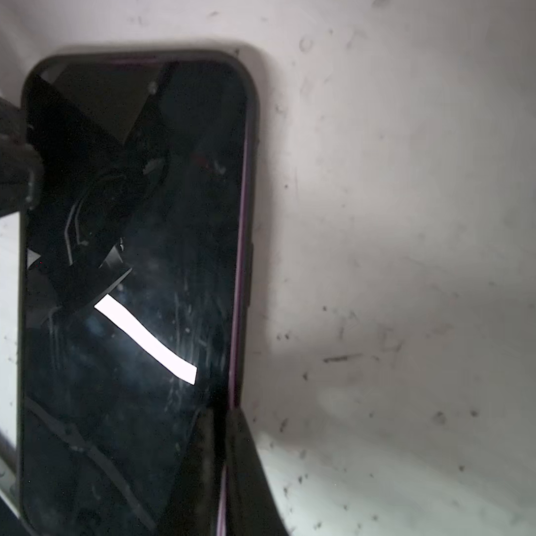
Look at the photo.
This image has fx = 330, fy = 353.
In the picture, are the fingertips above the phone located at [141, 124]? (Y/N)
N.
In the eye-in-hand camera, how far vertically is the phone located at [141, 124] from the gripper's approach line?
Around 7.3cm up, I think.
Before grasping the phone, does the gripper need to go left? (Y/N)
Y
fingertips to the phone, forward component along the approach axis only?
2.9cm more.
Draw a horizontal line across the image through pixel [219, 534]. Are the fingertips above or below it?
The fingertips appear above pixel [219, 534] in the image.
